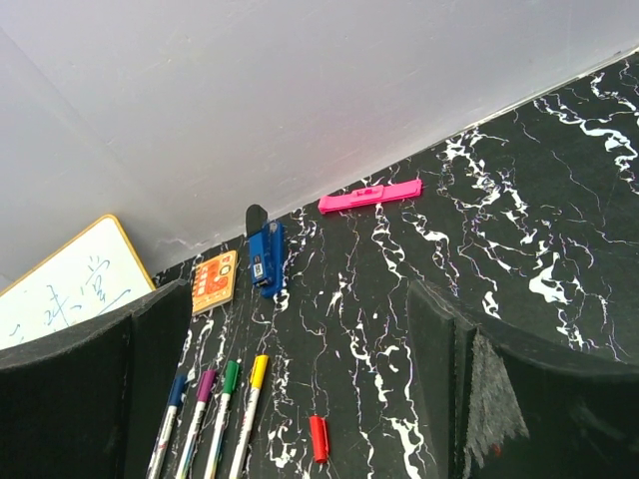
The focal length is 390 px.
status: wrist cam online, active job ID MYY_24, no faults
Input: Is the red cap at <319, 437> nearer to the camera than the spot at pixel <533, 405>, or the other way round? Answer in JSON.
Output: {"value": "spot at pixel <533, 405>"}
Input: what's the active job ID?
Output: MYY_24
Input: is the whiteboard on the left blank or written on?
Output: It has some dark marks written on it.
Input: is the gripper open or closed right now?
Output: The gripper is open, with a wide gap between its fingers.
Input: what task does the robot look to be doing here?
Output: It looks like it's handling or sorting marker pens and small items on the table, though the exact goal isn't clear.
